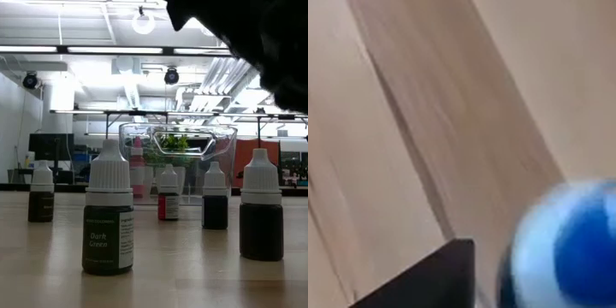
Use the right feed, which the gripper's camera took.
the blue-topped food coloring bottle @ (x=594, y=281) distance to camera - 8 cm
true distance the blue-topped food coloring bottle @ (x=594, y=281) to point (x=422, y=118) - 14 cm
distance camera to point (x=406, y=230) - 20 cm
